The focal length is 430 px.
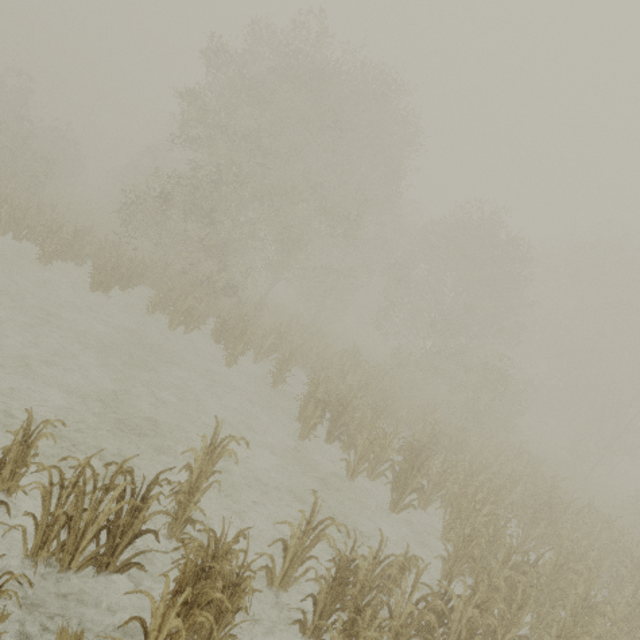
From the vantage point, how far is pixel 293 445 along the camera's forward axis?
12627 millimetres

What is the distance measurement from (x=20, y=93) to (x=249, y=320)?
29.8m

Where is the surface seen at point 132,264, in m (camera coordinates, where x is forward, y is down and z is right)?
(17.93, -2.36, -7.99)

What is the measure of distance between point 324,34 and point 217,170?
8.40 meters

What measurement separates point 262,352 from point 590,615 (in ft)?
40.5

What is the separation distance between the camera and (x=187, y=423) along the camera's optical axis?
1096 cm

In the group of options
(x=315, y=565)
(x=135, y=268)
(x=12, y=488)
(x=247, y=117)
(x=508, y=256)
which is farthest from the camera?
(x=508, y=256)

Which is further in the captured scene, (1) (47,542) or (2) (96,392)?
(2) (96,392)

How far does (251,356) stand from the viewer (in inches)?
732

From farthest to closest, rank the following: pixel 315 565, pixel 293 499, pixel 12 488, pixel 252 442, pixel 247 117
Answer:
pixel 247 117
pixel 252 442
pixel 293 499
pixel 315 565
pixel 12 488

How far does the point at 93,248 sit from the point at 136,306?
17.3ft

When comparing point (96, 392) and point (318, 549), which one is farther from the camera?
point (96, 392)

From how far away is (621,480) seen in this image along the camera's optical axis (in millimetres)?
32681

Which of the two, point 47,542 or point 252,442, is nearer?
point 47,542

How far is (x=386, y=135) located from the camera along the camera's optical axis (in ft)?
77.1

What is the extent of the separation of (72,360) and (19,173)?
2157 centimetres

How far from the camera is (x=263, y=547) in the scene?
8097 mm

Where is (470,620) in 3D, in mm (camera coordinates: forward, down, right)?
(6928, 4642, 2318)

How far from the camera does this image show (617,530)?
1424cm

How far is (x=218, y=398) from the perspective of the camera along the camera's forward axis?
1323 cm

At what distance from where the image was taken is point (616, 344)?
3490cm

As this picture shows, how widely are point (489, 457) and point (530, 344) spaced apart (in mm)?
24442
